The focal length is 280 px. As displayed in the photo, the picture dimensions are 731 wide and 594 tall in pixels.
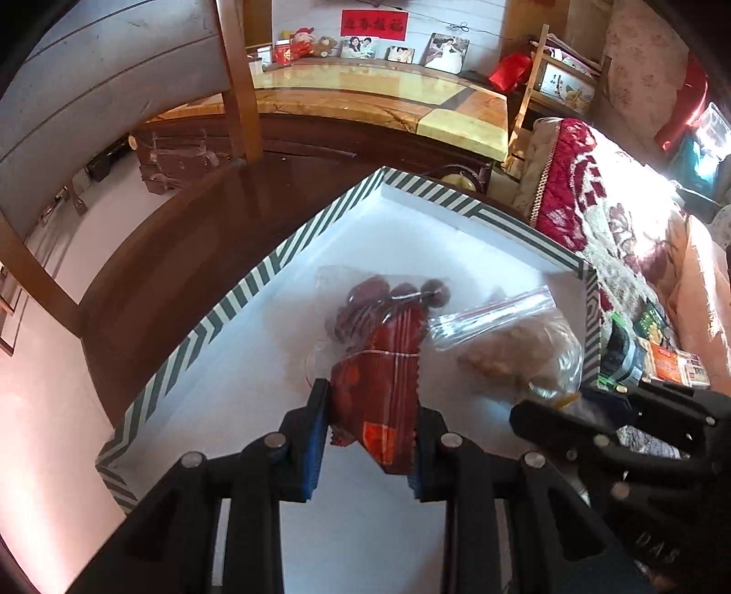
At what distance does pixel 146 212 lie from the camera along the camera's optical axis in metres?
0.917

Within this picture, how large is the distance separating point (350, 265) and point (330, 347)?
0.227 feet

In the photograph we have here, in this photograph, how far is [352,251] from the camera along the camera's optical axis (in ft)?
0.709

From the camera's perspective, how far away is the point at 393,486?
130 mm

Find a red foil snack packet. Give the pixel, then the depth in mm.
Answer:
[381, 397], 85 mm

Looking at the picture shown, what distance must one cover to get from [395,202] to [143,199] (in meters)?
1.381

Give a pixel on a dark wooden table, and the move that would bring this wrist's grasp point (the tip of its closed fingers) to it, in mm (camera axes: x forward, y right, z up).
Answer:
[182, 238], offset (102, -180, 112)

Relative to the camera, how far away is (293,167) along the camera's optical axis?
306 millimetres

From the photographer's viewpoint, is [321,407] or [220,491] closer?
[220,491]

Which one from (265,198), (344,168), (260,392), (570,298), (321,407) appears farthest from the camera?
(344,168)

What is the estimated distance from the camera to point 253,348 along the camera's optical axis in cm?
16.6

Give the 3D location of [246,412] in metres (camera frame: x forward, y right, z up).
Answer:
(0.146, -0.067, -0.057)

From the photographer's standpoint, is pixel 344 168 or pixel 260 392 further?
pixel 344 168

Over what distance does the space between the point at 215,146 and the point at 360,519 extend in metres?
0.912

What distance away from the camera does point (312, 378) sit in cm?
16.0

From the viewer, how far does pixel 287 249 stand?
181 millimetres

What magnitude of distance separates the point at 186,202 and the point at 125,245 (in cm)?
9.0

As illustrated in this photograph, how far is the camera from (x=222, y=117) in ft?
1.780

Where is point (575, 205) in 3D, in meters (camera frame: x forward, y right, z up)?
(0.323, 0.339, 0.173)
